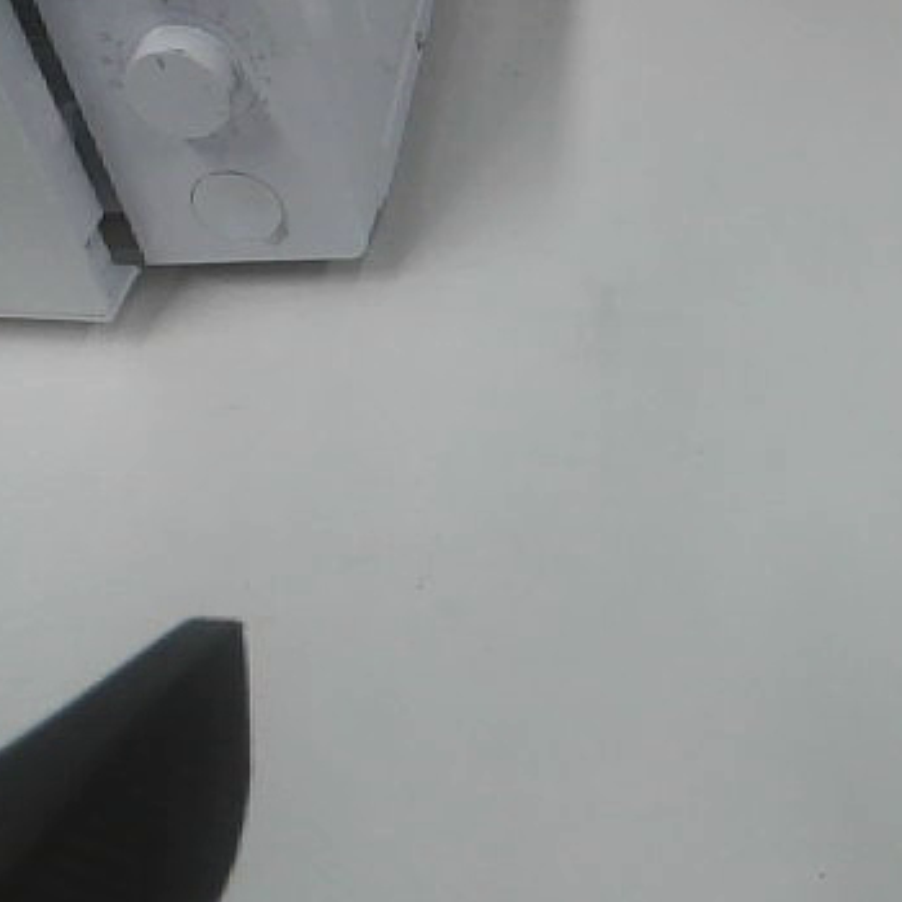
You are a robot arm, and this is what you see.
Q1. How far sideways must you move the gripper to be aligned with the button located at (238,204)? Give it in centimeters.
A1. 15.0 cm to the left.

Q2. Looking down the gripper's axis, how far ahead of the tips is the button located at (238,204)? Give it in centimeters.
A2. Approximately 40.1 cm.

